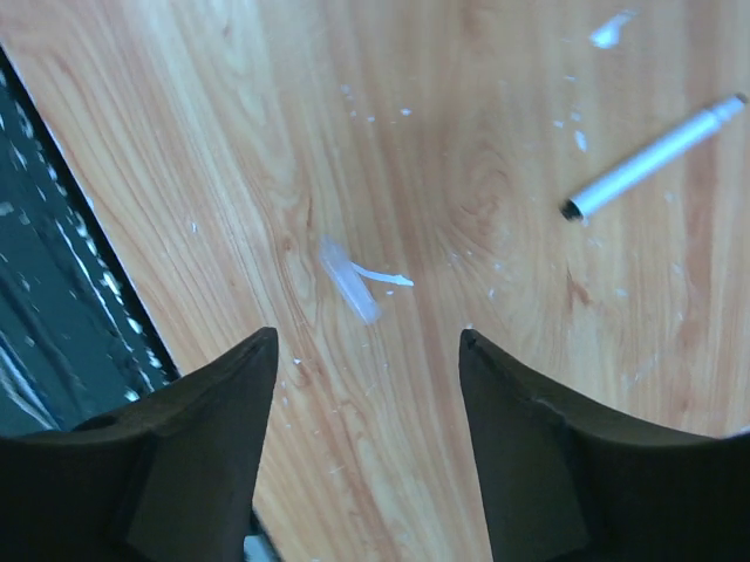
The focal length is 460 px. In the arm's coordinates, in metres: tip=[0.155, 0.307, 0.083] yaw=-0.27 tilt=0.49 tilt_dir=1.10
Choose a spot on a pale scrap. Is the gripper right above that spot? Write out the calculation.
Pale scrap: at (349, 279)
Going straight down, the gripper lands at: (342, 265)
Error right in the picture ≈ 0.003 m
Error up in the picture ≈ -0.007 m
Picture right, in the arm's axes = (cos(yaw), sin(yaw)) = (cos(-0.27), sin(-0.27)) = (0.964, -0.267)
Picture up, in the arm's axes = (-sin(yaw), cos(yaw)) = (0.267, 0.964)
Move = error right · picture right + error up · picture up = 0.003 · (0.964, -0.267) + (-0.007) · (0.267, 0.964) = (0.001, -0.008) m
New position = tip + move = (0.155, 0.307) + (0.001, -0.008) = (0.156, 0.299) m
Length of the move = √(0.001² + (-0.008)²) = 0.008 m
Lined up (within 0.02 m)? 0.008 < 0.02, so yes
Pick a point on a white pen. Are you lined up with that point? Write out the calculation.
White pen: at (650, 158)
Going straight down, the gripper lands at: (342, 265)
Error right in the picture ≈ 0.135 m
Error up in the picture ≈ 0.049 m
Picture right, in the arm's axes = (cos(yaw), sin(yaw)) = (cos(-0.27), sin(-0.27)) = (0.964, -0.267)
Picture up, in the arm's axes = (-sin(yaw), cos(yaw)) = (0.267, 0.964)
Move = error right · picture right + error up · picture up = 0.135 · (0.964, -0.267) + 0.049 · (0.267, 0.964) = (0.143, 0.011) m
New position = tip + move = (0.155, 0.307) + (0.143, 0.011) = (0.298, 0.318) m
Length of the move = √(0.143² + 0.011²) = 0.143 m
Lined up (within 0.02 m)? 0.143 ≥ 0.02, so no
